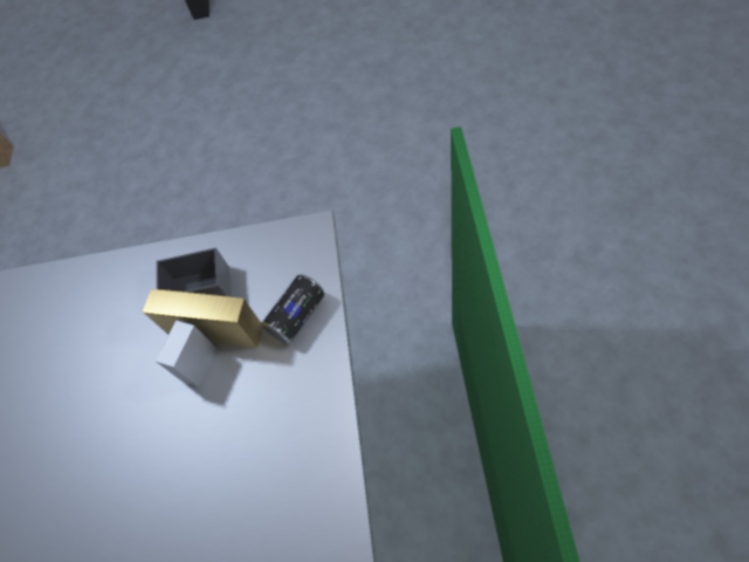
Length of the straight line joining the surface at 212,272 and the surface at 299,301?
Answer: 23.7 centimeters.
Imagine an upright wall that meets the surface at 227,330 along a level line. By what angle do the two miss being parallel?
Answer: 0 deg.
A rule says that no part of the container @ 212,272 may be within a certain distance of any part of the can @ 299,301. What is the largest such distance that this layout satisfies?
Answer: 10.2 centimeters.
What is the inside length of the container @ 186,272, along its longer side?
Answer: 11.4 centimeters.
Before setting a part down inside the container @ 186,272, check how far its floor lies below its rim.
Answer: 7.2 centimeters.
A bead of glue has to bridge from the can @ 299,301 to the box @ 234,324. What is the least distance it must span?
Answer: 1.0 centimeters.
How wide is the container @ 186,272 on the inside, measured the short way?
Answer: 7.8 centimeters.
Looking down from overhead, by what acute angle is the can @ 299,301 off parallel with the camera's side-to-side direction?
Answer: 57 deg.
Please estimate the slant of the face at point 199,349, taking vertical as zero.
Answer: 0 deg.
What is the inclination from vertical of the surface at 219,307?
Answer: 90 deg.
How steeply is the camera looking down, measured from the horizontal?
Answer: 61 deg.
